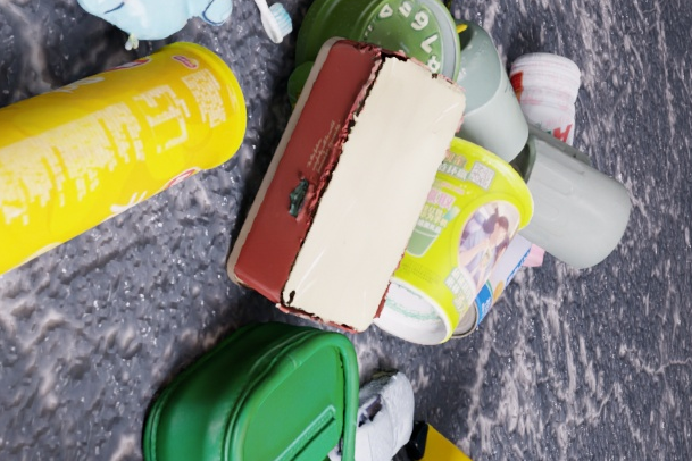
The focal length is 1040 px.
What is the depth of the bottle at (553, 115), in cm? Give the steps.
Endpoints: (541, 52), (541, 265)
Actual size ~ 20.1 cm
Apparent size = 265 - 52 = 213 px
Depth = focal length * actual size / apparent size = 1040 * 20.1 / 213 = 98.1 cm
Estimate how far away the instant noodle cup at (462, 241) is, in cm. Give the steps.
Endpoints: (497, 155), (408, 342)
Actual size ~ 15.1 cm
Apparent size = sqrt((497 - 408)**2 + (342 - 155)**2) = 207 px
Depth = focal length * actual size / apparent size = 1040 * 15.1 / 207 = 75.9 cm
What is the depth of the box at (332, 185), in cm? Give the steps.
Endpoints: (401, 54), (287, 312)
Actual size ~ 17.4 cm
Apparent size = sqrt((401 - 287)**2 + (312 - 54)**2) = 282 px
Depth = focal length * actual size / apparent size = 1040 * 17.4 / 282 = 64.2 cm
